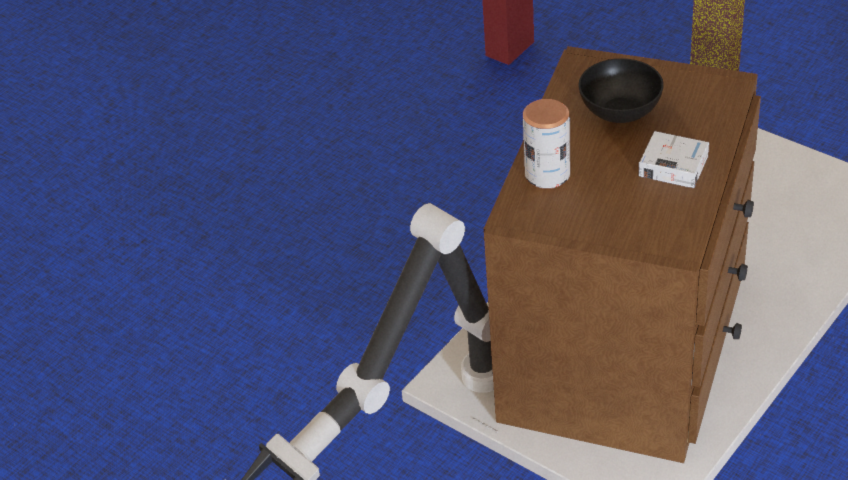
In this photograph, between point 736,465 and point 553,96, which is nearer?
point 553,96

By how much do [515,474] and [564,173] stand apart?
122.2cm

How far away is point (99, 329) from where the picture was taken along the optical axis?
12.372 feet

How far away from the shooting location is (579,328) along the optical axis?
2.329 metres

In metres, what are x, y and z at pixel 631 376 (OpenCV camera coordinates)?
(0.310, 0.204, 2.364)

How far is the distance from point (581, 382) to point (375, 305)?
1398mm

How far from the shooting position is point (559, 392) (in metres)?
2.445

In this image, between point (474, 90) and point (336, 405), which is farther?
point (474, 90)

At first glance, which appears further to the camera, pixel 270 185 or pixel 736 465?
pixel 270 185

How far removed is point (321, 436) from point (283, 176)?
1.885 m

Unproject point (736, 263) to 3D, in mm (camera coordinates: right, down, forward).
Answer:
(511, 38, 2583)

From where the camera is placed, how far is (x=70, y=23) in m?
4.694

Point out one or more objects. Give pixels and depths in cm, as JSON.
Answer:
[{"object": "box", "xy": [673, 159], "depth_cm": 230.1}, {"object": "can", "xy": [546, 143], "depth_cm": 225.1}]

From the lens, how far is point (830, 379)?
3496mm

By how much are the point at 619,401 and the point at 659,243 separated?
31.2 centimetres

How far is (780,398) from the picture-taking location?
11.377 feet

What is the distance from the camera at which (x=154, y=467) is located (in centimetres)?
345.5

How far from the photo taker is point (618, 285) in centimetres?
224.0
